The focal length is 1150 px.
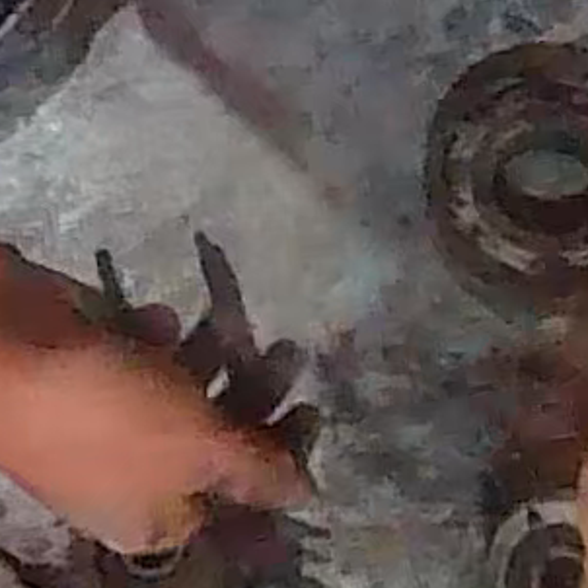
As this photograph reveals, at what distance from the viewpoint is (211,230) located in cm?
56.5

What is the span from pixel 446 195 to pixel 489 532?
15.9 cm

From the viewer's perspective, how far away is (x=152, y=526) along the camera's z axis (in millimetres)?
388

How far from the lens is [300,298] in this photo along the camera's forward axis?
548 millimetres

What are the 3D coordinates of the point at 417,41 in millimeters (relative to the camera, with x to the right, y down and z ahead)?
(63, -129, 584)

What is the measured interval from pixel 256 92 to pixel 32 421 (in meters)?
0.28

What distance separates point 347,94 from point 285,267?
96 millimetres

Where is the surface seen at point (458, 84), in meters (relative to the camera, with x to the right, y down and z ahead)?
(0.082, -0.105, 0.571)

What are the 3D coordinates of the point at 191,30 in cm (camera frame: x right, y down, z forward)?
(-5.1, -13.5, 59.7)

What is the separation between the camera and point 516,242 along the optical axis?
0.52 m

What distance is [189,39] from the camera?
597mm

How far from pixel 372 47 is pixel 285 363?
21.6 centimetres

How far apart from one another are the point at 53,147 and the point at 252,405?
0.22m

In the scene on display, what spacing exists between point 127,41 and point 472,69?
17.7 cm

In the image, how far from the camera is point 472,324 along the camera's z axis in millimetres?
532

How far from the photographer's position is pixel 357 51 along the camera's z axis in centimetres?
58.5

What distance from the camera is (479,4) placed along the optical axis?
58.5 centimetres

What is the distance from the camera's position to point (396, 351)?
1.755 feet
